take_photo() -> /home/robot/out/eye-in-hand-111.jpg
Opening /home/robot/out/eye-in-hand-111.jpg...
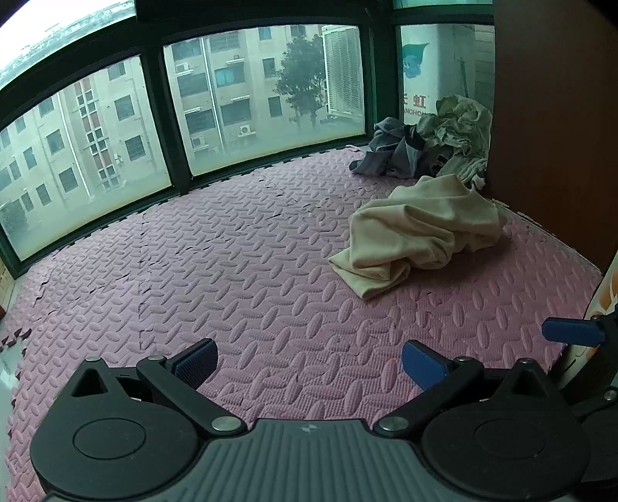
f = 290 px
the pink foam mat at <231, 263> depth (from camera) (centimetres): 40.5
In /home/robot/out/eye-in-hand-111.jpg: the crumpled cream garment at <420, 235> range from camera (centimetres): 30.6
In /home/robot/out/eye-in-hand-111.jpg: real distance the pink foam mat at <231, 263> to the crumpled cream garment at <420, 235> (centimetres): 26.0
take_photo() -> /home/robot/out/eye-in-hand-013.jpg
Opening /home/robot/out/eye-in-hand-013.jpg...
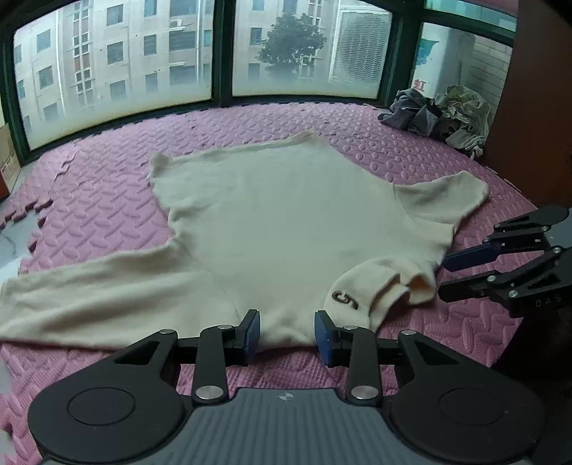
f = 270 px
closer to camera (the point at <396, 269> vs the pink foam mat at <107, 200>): point at <396, 269>
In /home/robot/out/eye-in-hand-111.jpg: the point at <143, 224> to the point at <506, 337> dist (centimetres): 68.0
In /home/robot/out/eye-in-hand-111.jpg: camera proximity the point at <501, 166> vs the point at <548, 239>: point at <548, 239>
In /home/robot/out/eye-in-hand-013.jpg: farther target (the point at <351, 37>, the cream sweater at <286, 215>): point at <351, 37>
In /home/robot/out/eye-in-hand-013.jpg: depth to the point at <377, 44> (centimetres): 68.8
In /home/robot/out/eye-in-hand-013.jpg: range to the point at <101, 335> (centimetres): 15.5
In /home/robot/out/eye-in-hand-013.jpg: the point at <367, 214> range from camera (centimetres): 28.5
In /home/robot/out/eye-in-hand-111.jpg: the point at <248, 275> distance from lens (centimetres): 37.7
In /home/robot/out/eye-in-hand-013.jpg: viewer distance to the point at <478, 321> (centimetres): 19.1
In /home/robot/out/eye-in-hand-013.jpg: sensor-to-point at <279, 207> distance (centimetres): 28.4
